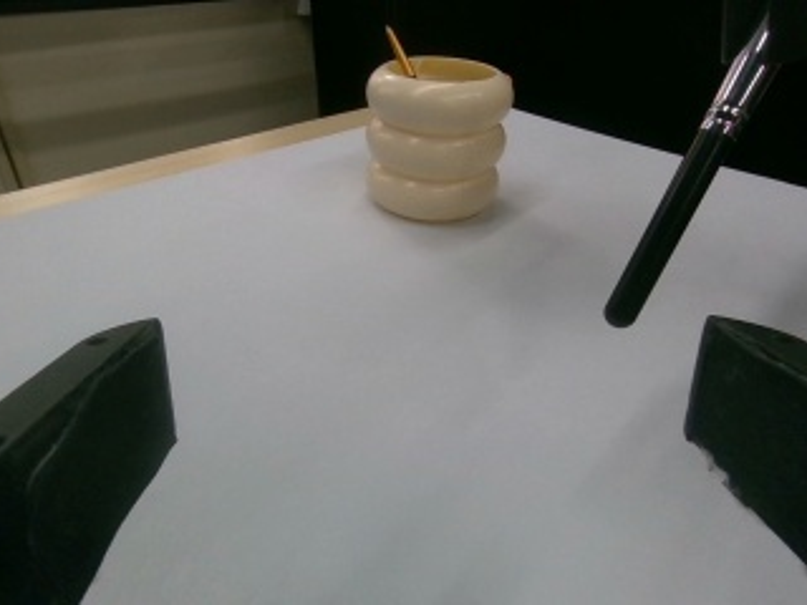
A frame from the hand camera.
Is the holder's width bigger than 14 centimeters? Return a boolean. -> false
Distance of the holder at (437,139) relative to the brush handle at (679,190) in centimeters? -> 20.4 centimeters
